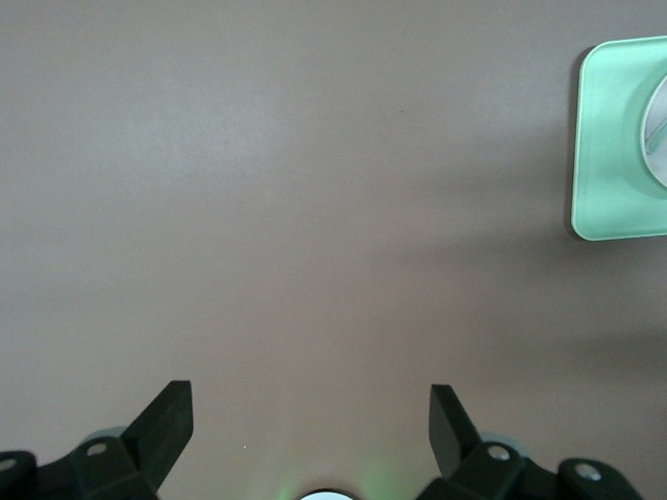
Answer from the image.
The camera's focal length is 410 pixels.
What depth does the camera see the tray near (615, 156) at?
56.0cm

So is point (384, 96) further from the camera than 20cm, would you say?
yes

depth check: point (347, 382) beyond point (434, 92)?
yes

